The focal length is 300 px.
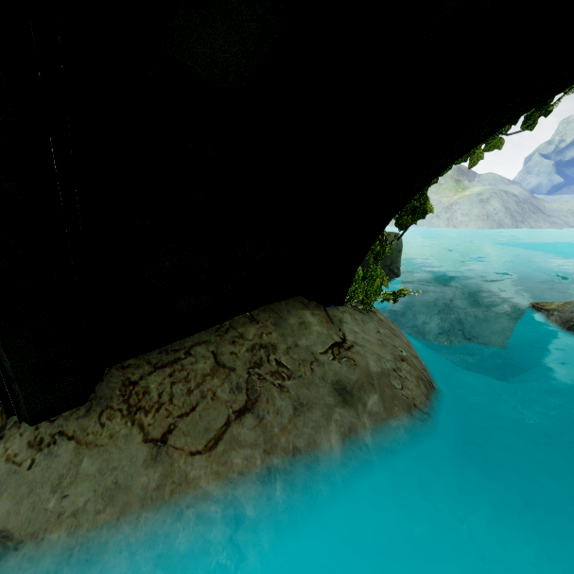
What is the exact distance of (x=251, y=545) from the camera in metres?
2.38

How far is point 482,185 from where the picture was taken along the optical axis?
40.3 meters

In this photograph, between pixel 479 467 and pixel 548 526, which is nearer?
pixel 548 526

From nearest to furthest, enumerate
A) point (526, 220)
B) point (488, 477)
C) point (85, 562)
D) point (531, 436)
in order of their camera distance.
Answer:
point (85, 562) → point (488, 477) → point (531, 436) → point (526, 220)

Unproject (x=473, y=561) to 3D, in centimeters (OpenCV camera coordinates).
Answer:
(154, 228, 249)

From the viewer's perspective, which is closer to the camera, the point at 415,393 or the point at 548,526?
the point at 548,526

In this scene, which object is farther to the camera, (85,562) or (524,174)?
(524,174)

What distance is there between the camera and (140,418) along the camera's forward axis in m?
2.88

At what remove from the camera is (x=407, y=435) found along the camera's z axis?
334cm

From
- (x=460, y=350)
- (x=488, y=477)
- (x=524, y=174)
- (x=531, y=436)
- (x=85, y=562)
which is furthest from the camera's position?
(x=524, y=174)

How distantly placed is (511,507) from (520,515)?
9cm

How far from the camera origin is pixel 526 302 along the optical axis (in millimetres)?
23740

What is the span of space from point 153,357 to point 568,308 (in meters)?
7.67

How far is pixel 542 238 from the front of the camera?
30781mm

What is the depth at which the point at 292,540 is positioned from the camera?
2.46 m

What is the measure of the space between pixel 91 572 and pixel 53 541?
37cm

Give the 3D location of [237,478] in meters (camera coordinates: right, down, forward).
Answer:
(-0.44, 1.72, 2.70)

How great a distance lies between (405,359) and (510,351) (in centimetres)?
518

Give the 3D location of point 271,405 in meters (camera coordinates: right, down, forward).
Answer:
(-0.16, 1.26, 3.20)

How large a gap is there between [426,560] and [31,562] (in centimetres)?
301

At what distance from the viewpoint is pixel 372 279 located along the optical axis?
14.8 ft

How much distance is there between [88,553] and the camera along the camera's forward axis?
218 cm

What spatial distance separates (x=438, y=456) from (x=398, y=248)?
747 cm
